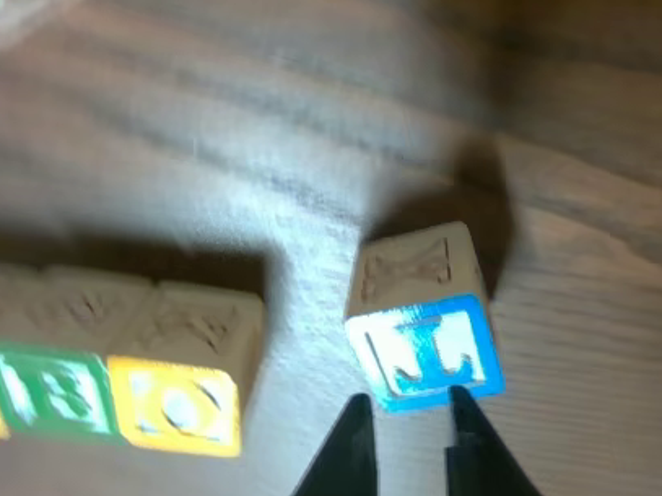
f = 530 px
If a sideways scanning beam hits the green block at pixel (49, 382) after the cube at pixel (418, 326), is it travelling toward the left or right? left
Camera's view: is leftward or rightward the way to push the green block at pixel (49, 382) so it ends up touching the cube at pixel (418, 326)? rightward
